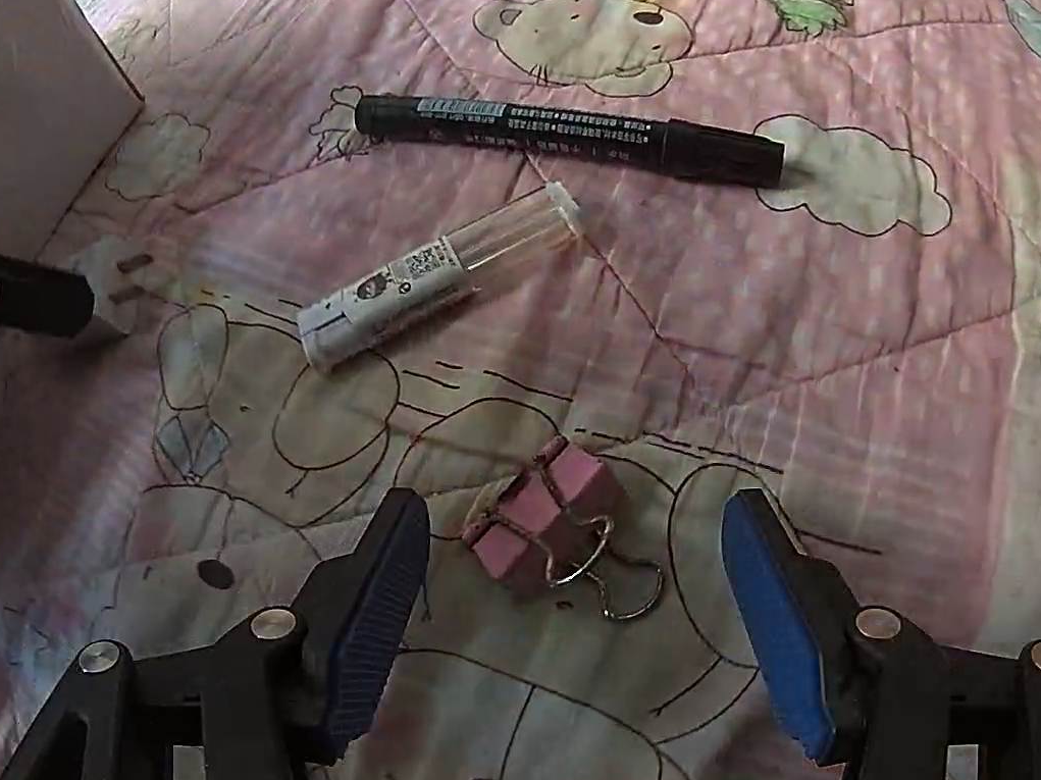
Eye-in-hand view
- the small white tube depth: 16 cm
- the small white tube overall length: 8 cm
